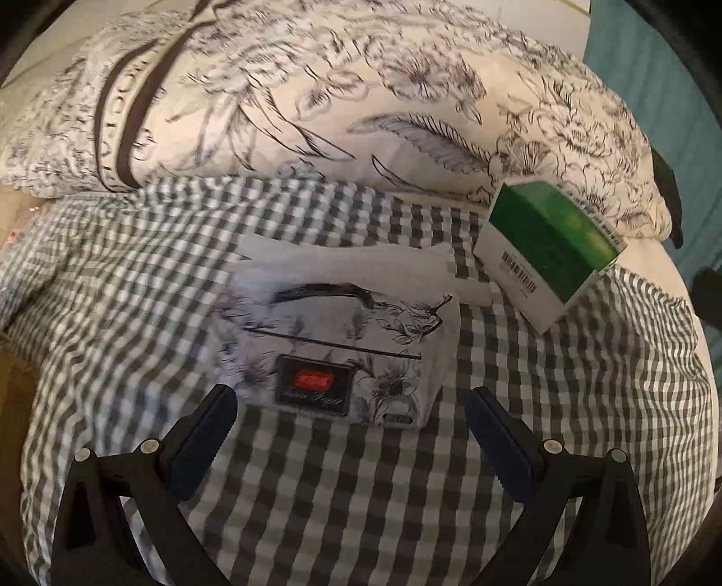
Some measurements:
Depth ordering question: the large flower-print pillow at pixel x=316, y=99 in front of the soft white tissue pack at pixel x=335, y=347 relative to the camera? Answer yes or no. No
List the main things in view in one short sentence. There is a floral pillow, a checked cloth, a white soft pack with a floral print, and a green and white box.
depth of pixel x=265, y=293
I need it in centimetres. About 12.0 centimetres
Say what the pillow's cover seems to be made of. Woven fabric
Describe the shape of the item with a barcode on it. A rectangular box
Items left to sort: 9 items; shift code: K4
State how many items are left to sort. 9 items
